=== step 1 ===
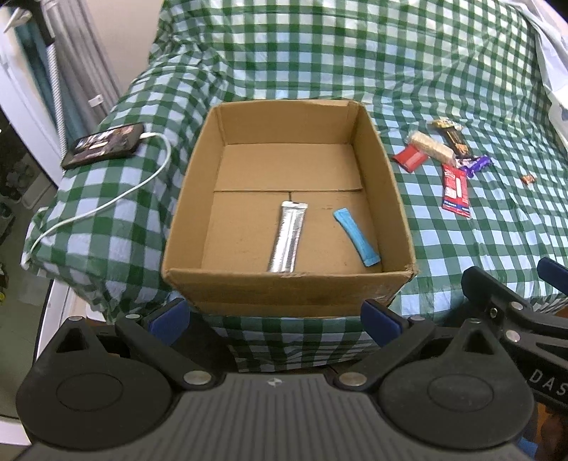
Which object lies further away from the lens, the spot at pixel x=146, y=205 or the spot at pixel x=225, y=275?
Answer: the spot at pixel x=146, y=205
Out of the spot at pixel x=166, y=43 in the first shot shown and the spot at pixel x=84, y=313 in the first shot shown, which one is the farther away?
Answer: the spot at pixel x=84, y=313 in the first shot shown
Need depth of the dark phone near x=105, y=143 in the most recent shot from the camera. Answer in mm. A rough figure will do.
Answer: approx. 337 mm
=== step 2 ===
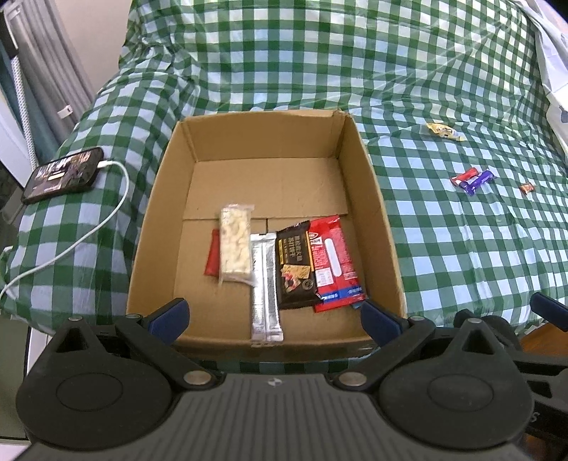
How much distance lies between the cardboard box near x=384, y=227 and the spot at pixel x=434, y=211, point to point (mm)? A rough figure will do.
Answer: approx. 228 mm
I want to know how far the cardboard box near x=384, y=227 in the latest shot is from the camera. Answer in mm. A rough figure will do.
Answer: approx. 266 mm
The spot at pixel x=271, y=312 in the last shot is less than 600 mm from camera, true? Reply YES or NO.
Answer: YES
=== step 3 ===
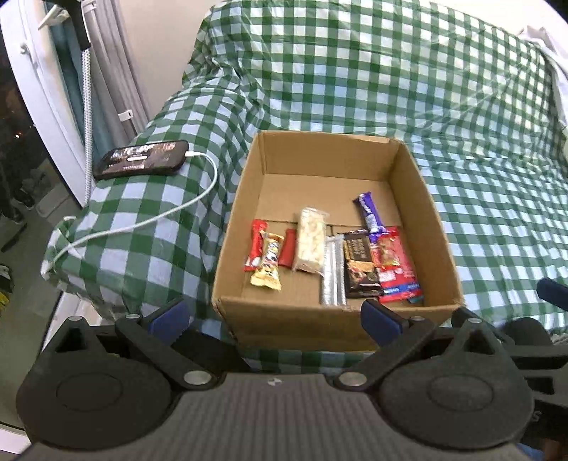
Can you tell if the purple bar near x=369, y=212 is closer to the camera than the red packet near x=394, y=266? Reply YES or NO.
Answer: NO
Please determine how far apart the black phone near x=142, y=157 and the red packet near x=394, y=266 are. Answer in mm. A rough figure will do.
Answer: approx. 409 mm
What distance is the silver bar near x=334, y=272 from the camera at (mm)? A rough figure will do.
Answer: approx. 359 mm
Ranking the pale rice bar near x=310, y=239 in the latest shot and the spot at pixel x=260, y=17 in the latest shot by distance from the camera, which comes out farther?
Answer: the spot at pixel x=260, y=17 in the latest shot
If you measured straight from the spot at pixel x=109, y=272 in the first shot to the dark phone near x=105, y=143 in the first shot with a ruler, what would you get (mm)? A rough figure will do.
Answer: approx. 215 mm
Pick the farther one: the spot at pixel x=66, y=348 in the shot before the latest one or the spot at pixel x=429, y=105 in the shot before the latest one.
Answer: the spot at pixel x=429, y=105 in the shot before the latest one
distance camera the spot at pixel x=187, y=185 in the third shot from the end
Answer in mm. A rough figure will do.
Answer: approx. 333 mm
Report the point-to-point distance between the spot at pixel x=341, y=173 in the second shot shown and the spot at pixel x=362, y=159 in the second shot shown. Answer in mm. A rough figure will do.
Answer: approx. 94 mm
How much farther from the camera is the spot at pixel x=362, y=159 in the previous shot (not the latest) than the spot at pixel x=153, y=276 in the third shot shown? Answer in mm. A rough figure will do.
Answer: 55 mm
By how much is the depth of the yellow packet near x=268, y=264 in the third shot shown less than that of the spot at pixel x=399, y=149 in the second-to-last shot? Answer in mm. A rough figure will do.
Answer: 143 mm
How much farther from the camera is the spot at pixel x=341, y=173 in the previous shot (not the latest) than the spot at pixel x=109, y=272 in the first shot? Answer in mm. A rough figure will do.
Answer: 153 mm
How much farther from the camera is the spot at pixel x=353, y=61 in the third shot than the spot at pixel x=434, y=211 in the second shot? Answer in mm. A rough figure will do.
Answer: 151 mm
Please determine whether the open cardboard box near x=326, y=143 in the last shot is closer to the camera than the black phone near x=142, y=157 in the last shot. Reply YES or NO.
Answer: NO
